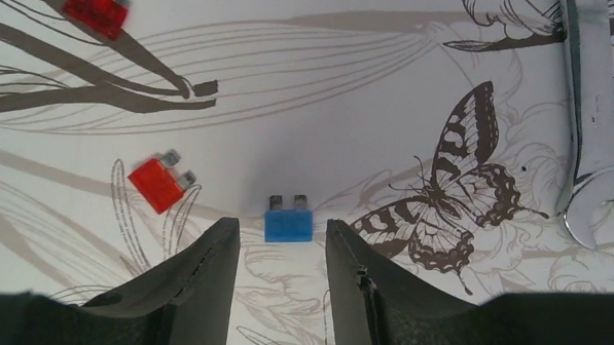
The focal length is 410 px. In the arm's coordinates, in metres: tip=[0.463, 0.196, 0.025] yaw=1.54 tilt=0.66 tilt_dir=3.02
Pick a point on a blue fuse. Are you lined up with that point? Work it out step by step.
Blue fuse: pixel (290, 224)
Spot straight below the gripper: (272, 219)
Gap right in the picture ~ 0.007 m
Gap up in the picture ~ -0.002 m
Picture right, in the arm's axes = (cos(yaw), sin(yaw)) = (cos(1.54), sin(1.54)) = (0.031, 1.000)
Picture up, in the arm's axes = (-sin(yaw), cos(yaw)) = (-1.000, 0.031)
Move = gap right * picture right + gap up * picture up = 0.007 * (0.031, 1.000) + (-0.002) * (-1.000, 0.031) = (0.002, 0.007) m
Goal = tip + move = (0.463, 0.196) + (0.002, 0.007) = (0.465, 0.203) m
Length of the move = sqrt(0.002**2 + 0.007**2) = 0.007 m
Lined up (within 0.02 m)? 0.007 < 0.02, so yes
